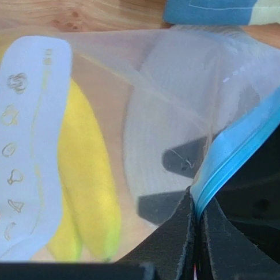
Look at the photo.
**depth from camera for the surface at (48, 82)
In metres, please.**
about 0.189 m

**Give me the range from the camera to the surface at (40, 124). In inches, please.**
about 7.5 in

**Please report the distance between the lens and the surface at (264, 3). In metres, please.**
about 0.375 m

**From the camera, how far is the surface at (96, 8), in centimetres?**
about 35.5 cm

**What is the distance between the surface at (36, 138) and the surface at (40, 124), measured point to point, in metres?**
about 0.007 m

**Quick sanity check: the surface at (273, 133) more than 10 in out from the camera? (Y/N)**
N

